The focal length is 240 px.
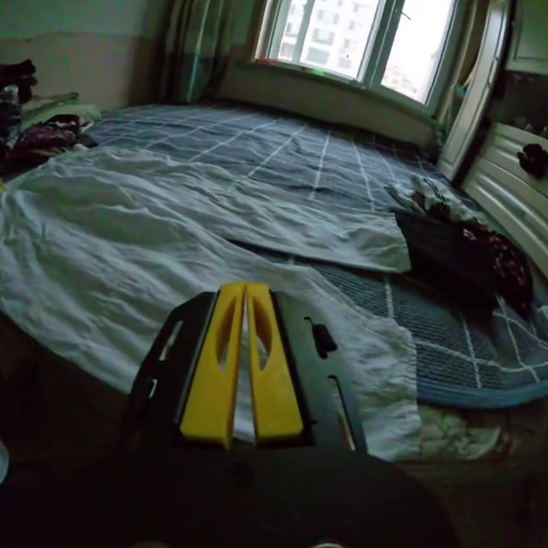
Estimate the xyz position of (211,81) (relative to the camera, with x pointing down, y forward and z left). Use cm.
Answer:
(-208.4, 213.7, 62.9)

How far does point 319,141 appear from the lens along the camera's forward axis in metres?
1.68

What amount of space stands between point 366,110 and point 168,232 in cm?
271.9

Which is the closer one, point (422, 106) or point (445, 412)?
point (445, 412)

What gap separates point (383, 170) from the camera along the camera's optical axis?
1463 millimetres

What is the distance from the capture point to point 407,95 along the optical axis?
2.10m

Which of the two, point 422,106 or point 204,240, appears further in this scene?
point 422,106

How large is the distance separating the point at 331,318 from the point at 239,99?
284.2 centimetres

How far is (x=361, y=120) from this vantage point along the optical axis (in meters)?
2.31

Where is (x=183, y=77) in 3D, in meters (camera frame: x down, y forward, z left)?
(-1.937, 1.859, 0.827)

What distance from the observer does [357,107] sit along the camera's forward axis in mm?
2222

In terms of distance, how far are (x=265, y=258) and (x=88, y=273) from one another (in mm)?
354

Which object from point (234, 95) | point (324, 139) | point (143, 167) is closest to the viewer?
point (143, 167)

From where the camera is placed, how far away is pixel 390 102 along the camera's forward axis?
2.11 meters

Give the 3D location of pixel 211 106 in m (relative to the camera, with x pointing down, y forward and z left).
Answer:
(-1.697, 2.102, 0.588)

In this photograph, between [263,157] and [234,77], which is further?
[234,77]

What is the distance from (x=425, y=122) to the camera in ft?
7.00

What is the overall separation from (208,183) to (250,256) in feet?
1.21

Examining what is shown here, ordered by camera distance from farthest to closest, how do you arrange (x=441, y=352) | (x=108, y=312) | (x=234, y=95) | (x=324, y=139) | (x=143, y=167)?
(x=234, y=95)
(x=324, y=139)
(x=143, y=167)
(x=441, y=352)
(x=108, y=312)

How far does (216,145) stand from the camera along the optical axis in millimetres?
1071

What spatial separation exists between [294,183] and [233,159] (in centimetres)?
28.3

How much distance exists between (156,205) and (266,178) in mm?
485

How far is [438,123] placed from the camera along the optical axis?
2038mm
